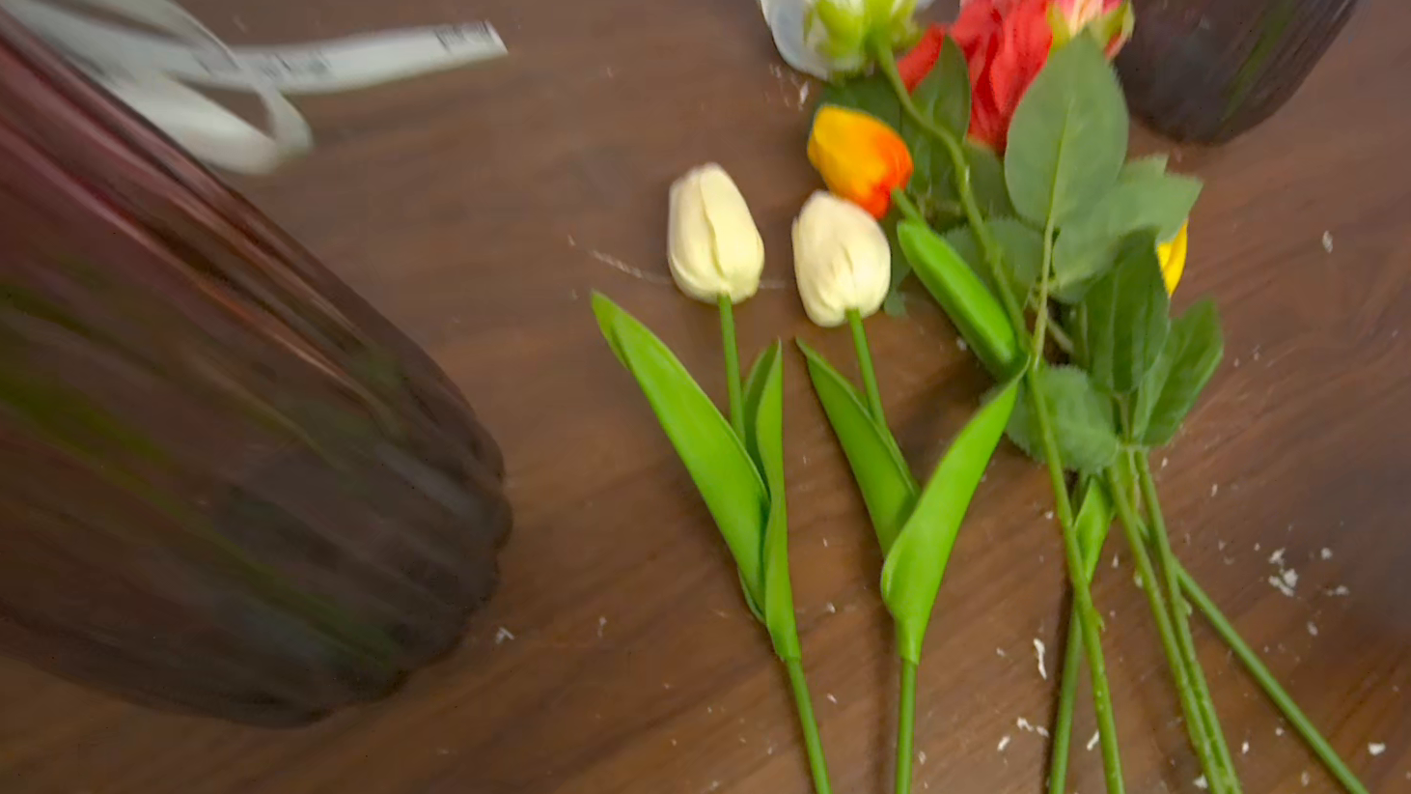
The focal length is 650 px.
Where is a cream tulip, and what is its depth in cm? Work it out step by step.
Pixel: (842, 247)
Opposite edges: (794, 261), (889, 254)
Size in pixels = sqrt((889 - 794)^2 + (261 - 254)^2) = 95 px
Physical size: about 3.6 cm
Distance = focal length * physical size / size in pixels = 650 * 3.6 / 95 = 24.6 cm
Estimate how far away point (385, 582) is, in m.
0.146
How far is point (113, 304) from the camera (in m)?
0.081
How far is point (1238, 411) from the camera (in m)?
0.292
